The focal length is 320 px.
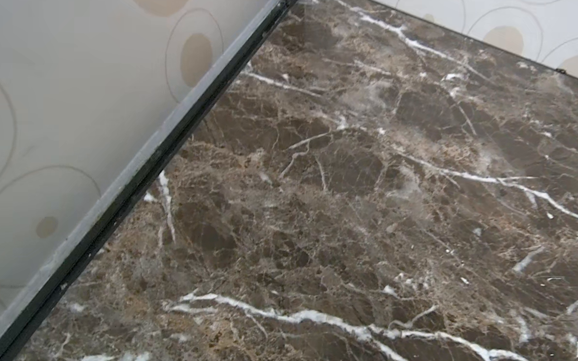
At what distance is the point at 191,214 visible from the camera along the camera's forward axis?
0.301 m

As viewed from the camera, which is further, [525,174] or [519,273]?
[525,174]

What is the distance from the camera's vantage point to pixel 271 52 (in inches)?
16.07

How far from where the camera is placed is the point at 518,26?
0.413 metres

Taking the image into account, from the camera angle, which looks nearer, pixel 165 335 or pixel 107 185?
pixel 165 335

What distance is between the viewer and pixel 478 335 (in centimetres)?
23.1

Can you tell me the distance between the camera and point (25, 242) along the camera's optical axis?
0.306m

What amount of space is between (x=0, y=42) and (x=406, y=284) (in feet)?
1.061

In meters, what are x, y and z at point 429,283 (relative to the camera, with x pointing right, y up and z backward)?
(0.121, -0.083, -0.256)

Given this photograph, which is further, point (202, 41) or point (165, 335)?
point (202, 41)

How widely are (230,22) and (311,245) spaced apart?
31.6 centimetres

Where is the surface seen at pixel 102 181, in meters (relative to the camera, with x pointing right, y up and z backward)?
(-0.176, -0.004, -0.356)

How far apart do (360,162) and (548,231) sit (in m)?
0.196

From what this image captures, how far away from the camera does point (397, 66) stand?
395 millimetres

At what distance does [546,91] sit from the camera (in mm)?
368

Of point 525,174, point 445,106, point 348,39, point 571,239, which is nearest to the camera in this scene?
point 571,239

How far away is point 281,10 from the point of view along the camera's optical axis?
516mm

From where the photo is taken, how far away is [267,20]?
0.502m

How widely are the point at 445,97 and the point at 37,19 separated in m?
0.366

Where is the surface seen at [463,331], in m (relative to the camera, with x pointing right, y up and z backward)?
(0.141, -0.115, -0.233)

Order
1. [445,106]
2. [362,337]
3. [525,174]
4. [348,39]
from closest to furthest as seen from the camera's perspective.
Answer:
[362,337]
[525,174]
[445,106]
[348,39]

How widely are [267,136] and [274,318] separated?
6.64 inches

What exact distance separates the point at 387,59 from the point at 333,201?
0.668 feet
